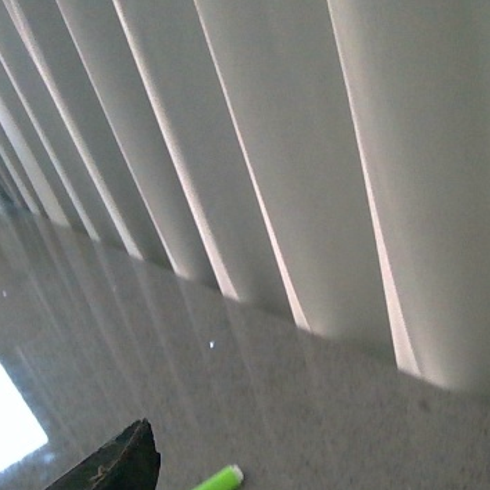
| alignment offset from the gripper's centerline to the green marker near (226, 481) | 8.4 centimetres left, then 24.5 centimetres down |
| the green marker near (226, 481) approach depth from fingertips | 21.8 centimetres |
